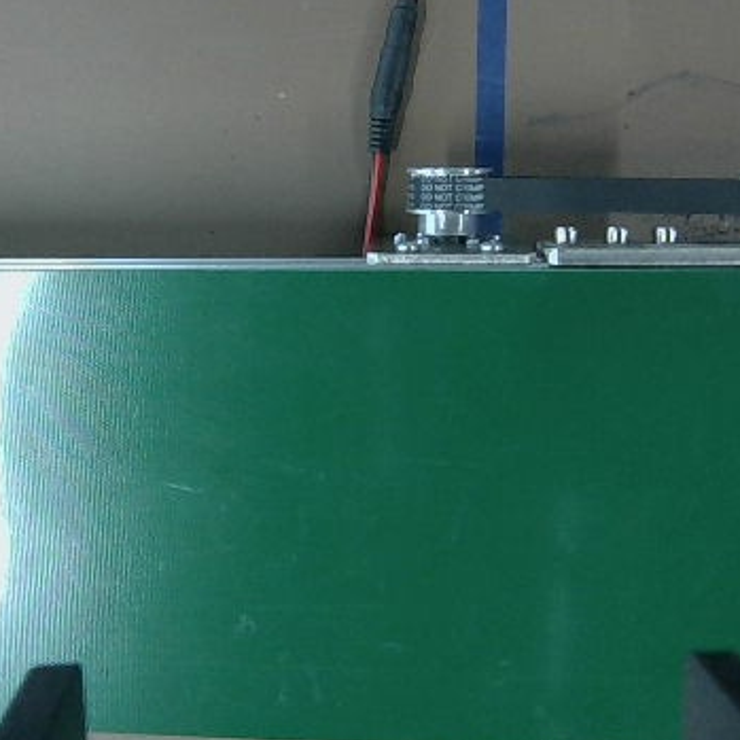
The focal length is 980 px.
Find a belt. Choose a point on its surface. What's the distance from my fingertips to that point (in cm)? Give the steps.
Where the fingertips would meet: at (377, 678), depth ~ 16.0 cm
Belt: at (215, 509), depth ~ 29.9 cm
Forward = object depth - fingertip depth = 29.9 - 16.0 = 13.9 cm
Right of the fingertips ~ -4.0 cm
Down from the fingertips ~ 0.1 cm
Total distance = sqrt(forward**2 + right**2 + down**2) = sqrt(13.9**2 + (-4.0)**2 + 0.1**2) = 14.5 cm
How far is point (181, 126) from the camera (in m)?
0.352
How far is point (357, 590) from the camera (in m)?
0.298
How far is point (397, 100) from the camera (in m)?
0.338
